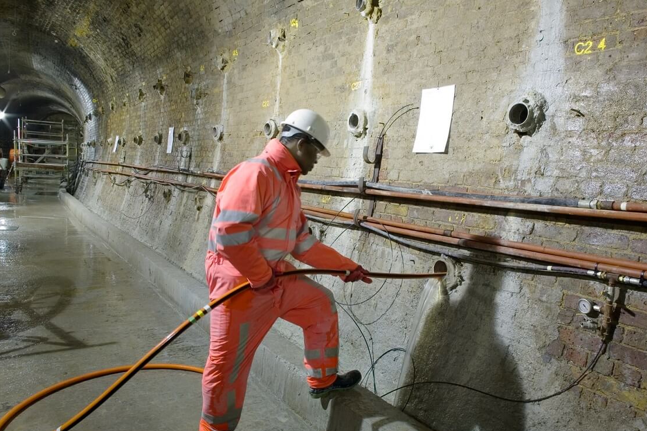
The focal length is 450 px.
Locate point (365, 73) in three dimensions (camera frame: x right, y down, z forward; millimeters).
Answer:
(444, -1459, 4611)

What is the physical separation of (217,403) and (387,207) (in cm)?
236

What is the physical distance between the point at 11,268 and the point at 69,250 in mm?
1729

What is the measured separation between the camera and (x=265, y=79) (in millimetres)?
6431

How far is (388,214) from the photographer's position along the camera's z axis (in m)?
4.21

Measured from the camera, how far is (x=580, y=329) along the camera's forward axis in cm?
270

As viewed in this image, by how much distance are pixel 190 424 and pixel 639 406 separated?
281 cm

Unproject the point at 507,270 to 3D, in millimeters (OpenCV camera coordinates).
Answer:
(1349, 402, 3172)

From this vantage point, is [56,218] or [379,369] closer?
[379,369]

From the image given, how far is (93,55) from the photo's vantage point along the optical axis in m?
13.5

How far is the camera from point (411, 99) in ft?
13.3

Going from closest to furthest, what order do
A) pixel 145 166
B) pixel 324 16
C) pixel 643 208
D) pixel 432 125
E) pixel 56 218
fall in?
pixel 643 208, pixel 432 125, pixel 324 16, pixel 145 166, pixel 56 218

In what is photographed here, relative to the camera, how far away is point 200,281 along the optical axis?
20.3 feet

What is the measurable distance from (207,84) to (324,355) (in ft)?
21.4

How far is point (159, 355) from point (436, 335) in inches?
104

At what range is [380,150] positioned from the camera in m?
4.34

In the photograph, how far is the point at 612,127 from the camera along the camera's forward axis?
2.69 m

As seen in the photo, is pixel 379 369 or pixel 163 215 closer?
pixel 379 369

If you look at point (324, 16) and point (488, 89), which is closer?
point (488, 89)

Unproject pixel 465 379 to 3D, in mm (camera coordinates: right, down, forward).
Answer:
(1050, 1209, 3189)

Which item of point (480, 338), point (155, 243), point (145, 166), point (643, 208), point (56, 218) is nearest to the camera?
point (643, 208)

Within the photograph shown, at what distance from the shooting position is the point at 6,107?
29.1m

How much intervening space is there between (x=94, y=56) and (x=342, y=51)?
1119 centimetres
